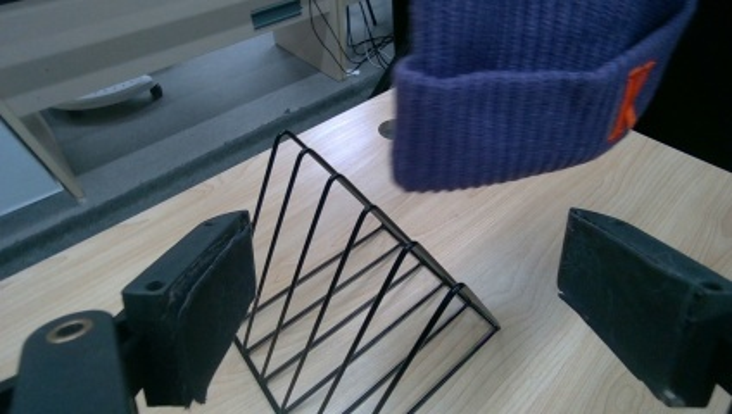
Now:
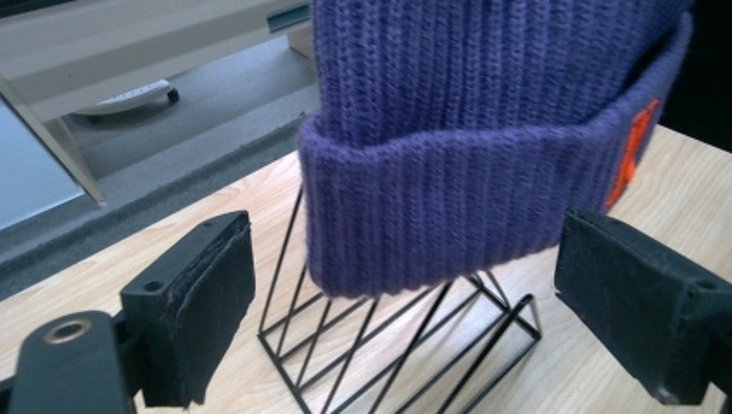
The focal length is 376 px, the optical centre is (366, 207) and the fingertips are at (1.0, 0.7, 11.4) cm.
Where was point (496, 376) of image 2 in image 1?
[455, 365]
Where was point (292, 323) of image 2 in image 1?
[257, 318]
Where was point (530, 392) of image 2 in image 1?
[487, 379]
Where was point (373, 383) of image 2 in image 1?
[327, 380]
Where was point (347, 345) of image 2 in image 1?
[304, 342]
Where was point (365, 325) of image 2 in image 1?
[317, 325]
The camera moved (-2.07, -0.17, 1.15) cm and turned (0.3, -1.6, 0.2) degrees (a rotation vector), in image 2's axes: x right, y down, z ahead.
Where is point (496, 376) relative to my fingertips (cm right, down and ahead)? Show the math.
In image 1: (455, 365)
Lens distortion: small
Without the rotation = (455, 365) rotated by (-0.3, 1.6, -0.2) degrees = (467, 368)
Disparity in x = 467 - 496 = -29 px
Pixels from centre = 467 - 366 = 101 px
Depth = (focal length · move right - pixels from centre · move ahead) / disparity = (376 · (-2.07) - 101 · 1.15) / (-29) = (-778.32 - 116.15) / (-29) = -894.47 / (-29) = 30.8 cm
Right of the camera ≈ 10.7 cm
Down from the camera ≈ 14.0 cm
Offset = (right, down, depth) - fingertips = (10.7, 14.0, 30.8) - (1.0, 0.7, 11.4) = (9.7, 13.3, 19.4) cm
Between the fingers? no
